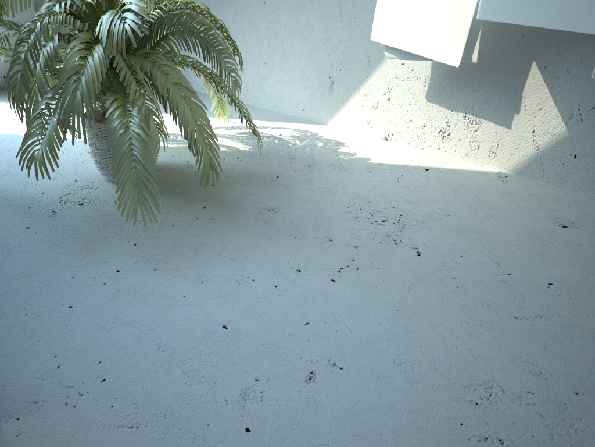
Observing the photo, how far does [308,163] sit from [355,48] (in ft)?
2.03

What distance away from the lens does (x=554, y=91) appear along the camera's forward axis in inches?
81.7

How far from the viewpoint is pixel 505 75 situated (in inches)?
84.7

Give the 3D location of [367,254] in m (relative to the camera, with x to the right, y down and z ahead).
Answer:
(0.24, 0.10, 1.76)

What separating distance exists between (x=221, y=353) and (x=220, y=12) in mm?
2114

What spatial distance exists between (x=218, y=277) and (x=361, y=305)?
457 millimetres

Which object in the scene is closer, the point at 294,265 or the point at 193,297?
the point at 193,297

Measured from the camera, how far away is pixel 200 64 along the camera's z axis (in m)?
1.96

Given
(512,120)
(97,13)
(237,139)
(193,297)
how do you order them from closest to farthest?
(193,297) → (97,13) → (512,120) → (237,139)

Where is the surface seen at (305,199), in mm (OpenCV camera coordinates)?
(34, -95, 2072)

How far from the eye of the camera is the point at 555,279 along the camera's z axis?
5.46 feet

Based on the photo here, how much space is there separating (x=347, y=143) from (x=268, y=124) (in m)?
0.46

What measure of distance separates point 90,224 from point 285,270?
30.0 inches

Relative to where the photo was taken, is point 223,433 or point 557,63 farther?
point 557,63

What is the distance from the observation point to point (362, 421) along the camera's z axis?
1.20 meters

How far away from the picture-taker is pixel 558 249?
5.93ft

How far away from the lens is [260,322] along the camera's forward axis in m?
1.47

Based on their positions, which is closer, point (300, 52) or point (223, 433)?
point (223, 433)

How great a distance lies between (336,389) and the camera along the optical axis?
4.18 ft

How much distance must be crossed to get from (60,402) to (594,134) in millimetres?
2092

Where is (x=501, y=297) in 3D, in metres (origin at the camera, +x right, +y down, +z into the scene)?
(0.63, 0.23, 1.58)

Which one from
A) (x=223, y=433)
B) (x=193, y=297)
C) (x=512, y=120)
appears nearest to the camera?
(x=223, y=433)

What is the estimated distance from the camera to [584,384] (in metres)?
1.30
